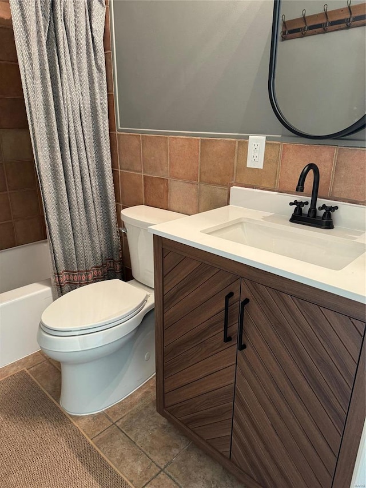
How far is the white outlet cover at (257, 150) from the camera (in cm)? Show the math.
Edges: (257, 135), (254, 168)
Actual size: about 13.5 cm
Size in pixels = sqrt((257 - 254)^2 + (168 - 135)^2) = 33 px
Focal length: about 340 px
Depth = focal length * actual size / size in pixels = 340 * 13.5 / 33 = 139.1 cm
